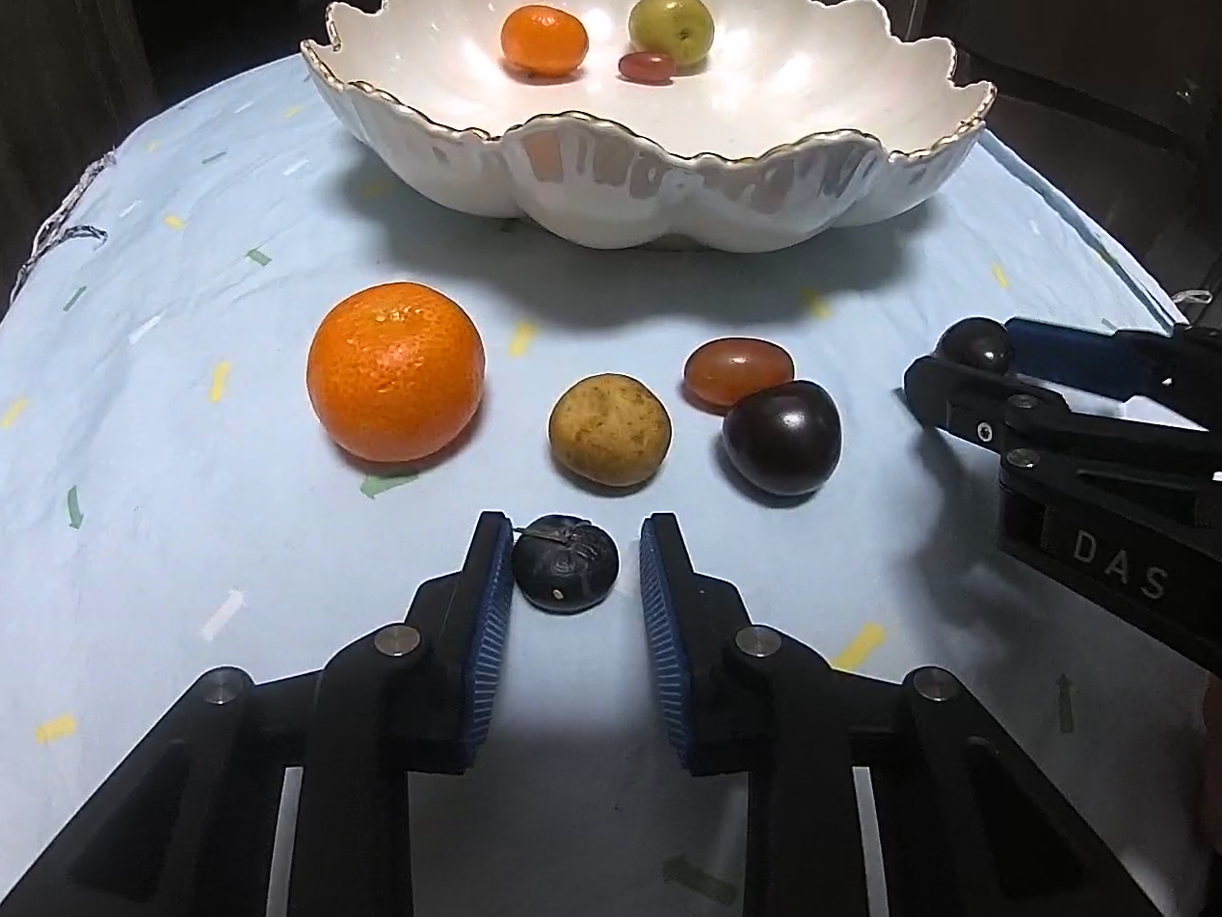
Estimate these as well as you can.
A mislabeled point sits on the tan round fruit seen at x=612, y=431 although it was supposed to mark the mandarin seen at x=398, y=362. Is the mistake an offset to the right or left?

right

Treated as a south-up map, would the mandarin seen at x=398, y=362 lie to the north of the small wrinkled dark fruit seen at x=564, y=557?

no

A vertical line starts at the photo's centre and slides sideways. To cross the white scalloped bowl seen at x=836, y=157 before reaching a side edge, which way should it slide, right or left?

right

